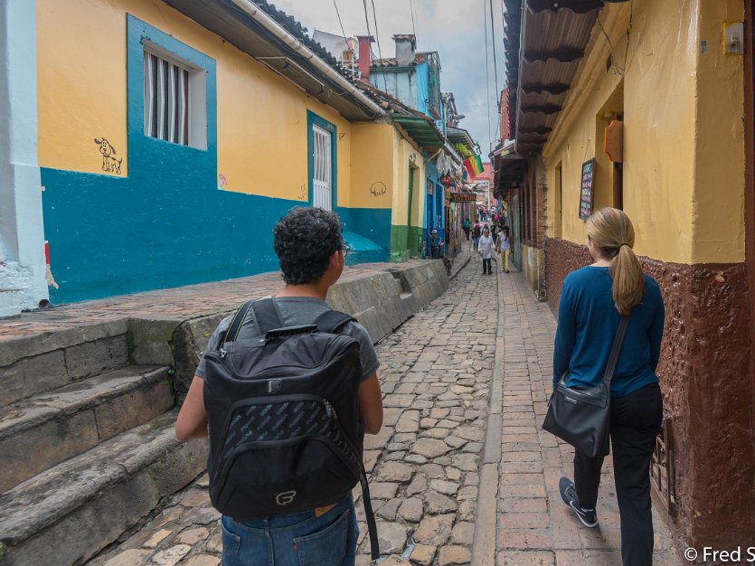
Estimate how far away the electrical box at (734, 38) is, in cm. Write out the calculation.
Opposite edges: (734, 22), (734, 55)
True size ≈ 15.5 cm
Apparent size = 55 - 22 = 33 px
Focal length ≈ 480 px
Distance from the camera = focal length · true size / apparent size = 480 · 15.5 / 33 = 225.5 cm
